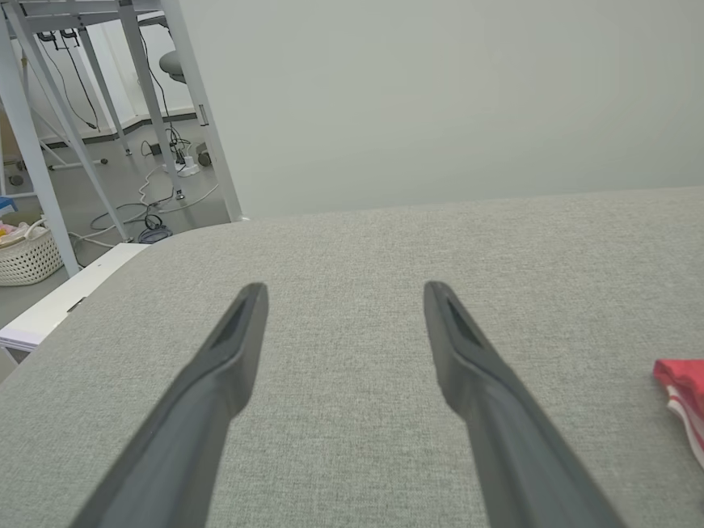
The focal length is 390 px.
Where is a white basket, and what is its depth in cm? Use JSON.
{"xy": [18, 264], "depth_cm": 119.9}
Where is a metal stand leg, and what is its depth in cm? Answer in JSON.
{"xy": [86, 44], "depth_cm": 203.3}
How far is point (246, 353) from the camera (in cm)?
8.5
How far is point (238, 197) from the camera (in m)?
0.775
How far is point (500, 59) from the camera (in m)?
0.554
